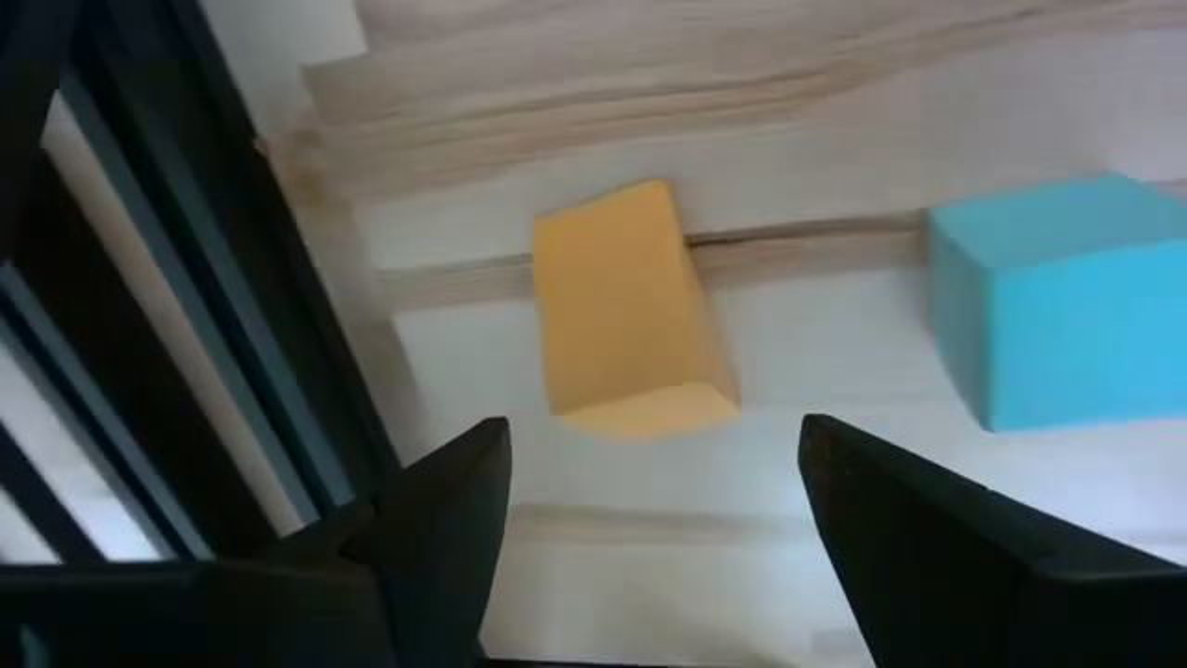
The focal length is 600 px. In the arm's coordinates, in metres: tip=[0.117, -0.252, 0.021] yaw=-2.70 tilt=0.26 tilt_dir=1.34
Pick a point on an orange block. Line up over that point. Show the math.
Orange block: pixel (627, 305)
Spot straight below the gripper: (658, 419)
Offset right in the image ≈ -0.007 m
Offset up in the image ≈ 0.020 m
Image right, in the arm's axes = (cos(yaw), sin(yaw)) = (cos(-2.70), sin(-2.70)) = (-0.904, -0.427)
Image up, in the arm's axes = (-sin(yaw), cos(yaw)) = (0.427, -0.904)
Move = offset right × image right + offset up × image up = -0.007 × (-0.904, -0.427) + 0.020 × (0.427, -0.904) = (0.015, -0.015) m
New position = tip + move = (0.117, -0.252) + (0.015, -0.015) = (0.132, -0.267) m
Distance to move = √(0.015² + (-0.015)²) = 0.021 m
Lined up to begin with (within 0.02 m)? 0.021 ≥ 0.02, so no
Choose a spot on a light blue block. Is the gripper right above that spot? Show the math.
Light blue block: pixel (1065, 295)
Spot straight below the gripper: (658, 419)
Offset right in the image ≈ 0.058 m
Offset up in the image ≈ 0.033 m
Image right, in the arm's axes = (cos(yaw), sin(yaw)) = (cos(-2.70), sin(-2.70)) = (-0.904, -0.427)
Image up, in the arm's axes = (-sin(yaw), cos(yaw)) = (0.427, -0.904)
Move = offset right × image right + offset up × image up = 0.058 × (-0.904, -0.427) + 0.033 × (0.427, -0.904) = (-0.038, -0.055) m
New position = tip + move = (0.117, -0.252) + (-0.038, -0.055) = (0.079, -0.307) m
Distance to move = √((-0.038)² + (-0.055)²) = 0.067 m
Lined up (within 0.02 m)? 0.067 ≥ 0.02, so no
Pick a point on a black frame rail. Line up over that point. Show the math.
Black frame rail: pixel (238, 279)
Spot straight below the gripper: (658, 419)
Offset right in the image ≈ -0.095 m
Offset up in the image ≈ 0.016 m
Image right, in the arm's axes = (cos(yaw), sin(yaw)) = (cos(-2.70), sin(-2.70)) = (-0.904, -0.427)
Image up, in the arm's axes = (-sin(yaw), cos(yaw)) = (0.427, -0.904)
Move = offset right × image right + offset up × image up = -0.095 × (-0.904, -0.427) + 0.016 × (0.427, -0.904) = (0.093, 0.026) m
New position = tip + move = (0.117, -0.252) + (0.093, 0.026) = (0.210, -0.226) m
Distance to move = √(0.093² + 0.026²) = 0.097 m
Lined up to begin with (within 0.02 m)? 0.097 ≥ 0.02, so no
